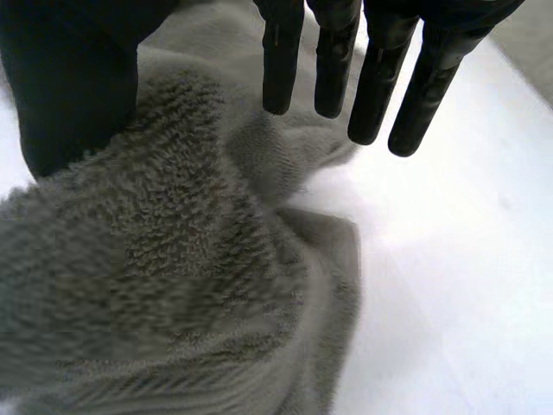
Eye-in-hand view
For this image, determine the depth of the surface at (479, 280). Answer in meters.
0.29 meters

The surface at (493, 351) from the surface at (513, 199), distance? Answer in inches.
8 inches

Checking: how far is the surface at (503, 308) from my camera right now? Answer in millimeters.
286 millimeters

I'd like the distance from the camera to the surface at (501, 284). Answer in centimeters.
30 centimeters

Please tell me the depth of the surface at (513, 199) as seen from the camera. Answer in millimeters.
383 millimeters

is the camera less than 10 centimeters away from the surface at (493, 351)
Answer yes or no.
no

